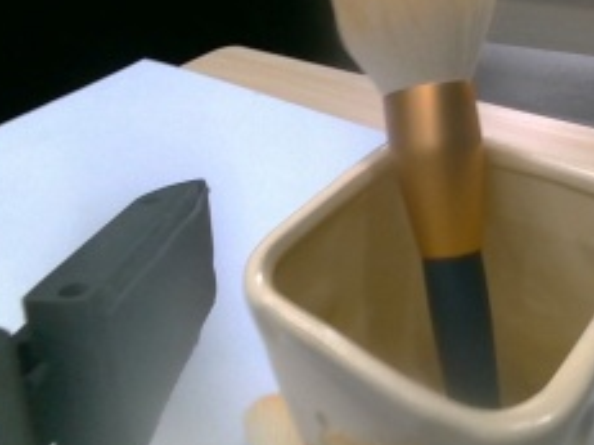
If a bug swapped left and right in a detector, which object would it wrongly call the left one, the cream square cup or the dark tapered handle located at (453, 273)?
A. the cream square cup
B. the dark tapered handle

B. the dark tapered handle

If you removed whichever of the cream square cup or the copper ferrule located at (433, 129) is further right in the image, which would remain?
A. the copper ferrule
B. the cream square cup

B. the cream square cup

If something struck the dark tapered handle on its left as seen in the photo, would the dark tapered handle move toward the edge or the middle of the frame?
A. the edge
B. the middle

A. the edge

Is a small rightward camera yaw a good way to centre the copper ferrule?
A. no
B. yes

B. yes

